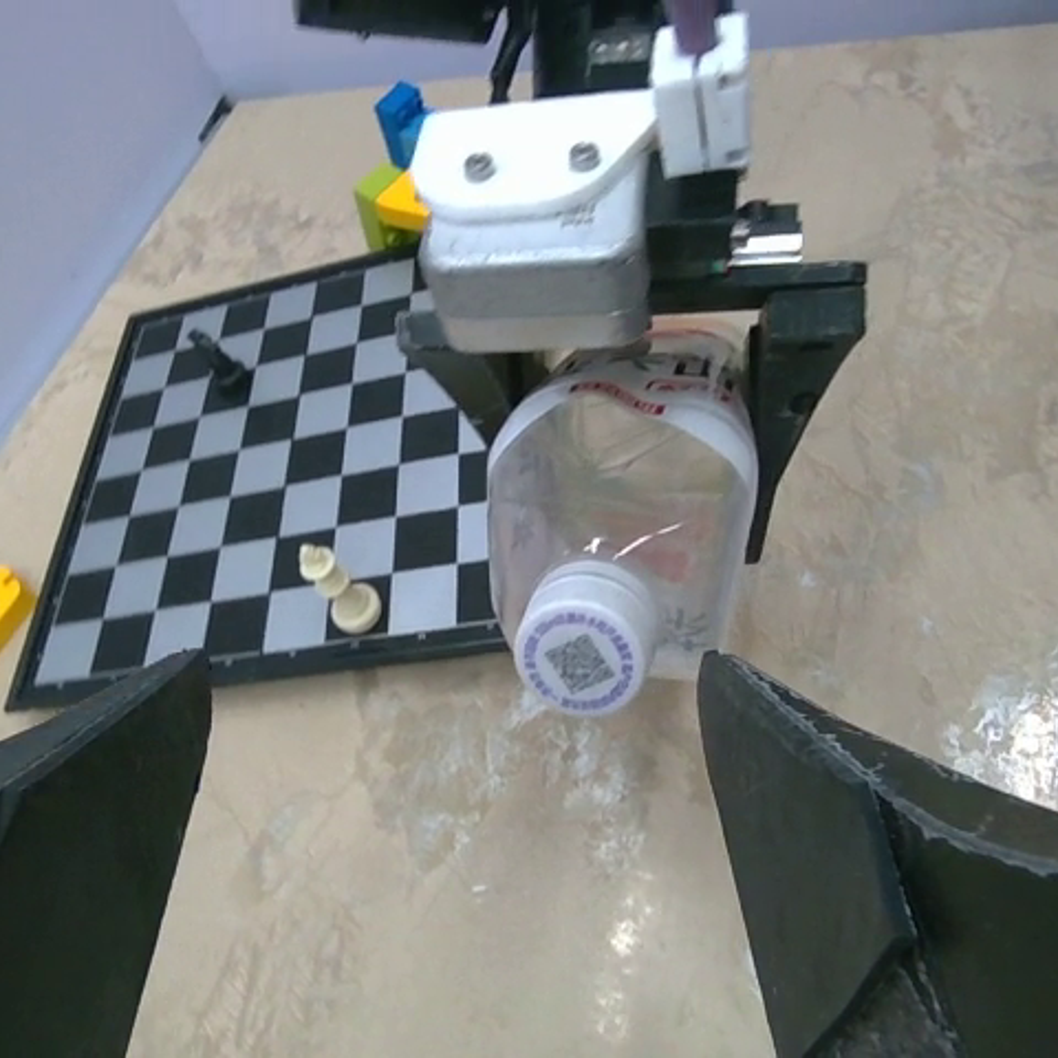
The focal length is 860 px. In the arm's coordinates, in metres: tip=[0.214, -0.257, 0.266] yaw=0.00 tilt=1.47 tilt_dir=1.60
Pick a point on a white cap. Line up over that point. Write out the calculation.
White cap: pixel (585, 640)
Spot straight below the gripper: (666, 942)
Gap right in the picture ≈ 0.017 m, ignoring height (the point only appears left of the landing spot because of the viewpoint)
Gap up in the picture ≈ 0.021 m
Picture right, in the arm's axes = (cos(yaw), sin(yaw)) = (cos(0.00), sin(0.00)) = (1.000, 0.000)
Picture up, in the arm's axes = (-sin(yaw), cos(yaw)) = (0.000, 1.000)
Move = gap right · picture right + gap up · picture up = 0.017 · (1.000, 0.000) + 0.021 · (0.000, 1.000) = (0.017, 0.021) m
Goal = tip + move = (0.214, -0.257) + (0.017, 0.021) = (0.231, -0.236) m
Distance to move = √(0.017² + 0.021²) = 0.027 m
Lined up to begin with (within 0.02 m)? 0.027 ≥ 0.02, so no
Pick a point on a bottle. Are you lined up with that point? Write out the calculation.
Bottle: pixel (624, 463)
Spot straight below the gripper: (666, 942)
Gap right in the picture ≈ 0.029 m, ignoring height (the point only appears left of the landing spot because of the viewpoint)
Gap up in the picture ≈ 0.076 m
Picture right, in the arm's axes = (cos(yaw), sin(yaw)) = (cos(0.00), sin(0.00)) = (1.000, 0.000)
Picture up, in the arm's axes = (-sin(yaw), cos(yaw)) = (0.000, 1.000)
Move = gap right · picture right + gap up · picture up = 0.029 · (1.000, 0.000) + 0.076 · (0.000, 1.000) = (0.029, 0.076) m
Goal = tip + move = (0.214, -0.257) + (0.029, 0.076) = (0.243, -0.181) m
Distance to move = √(0.029² + 0.076²) = 0.081 m
Lined up (within 0.02 m)? 0.081 ≥ 0.02, so no
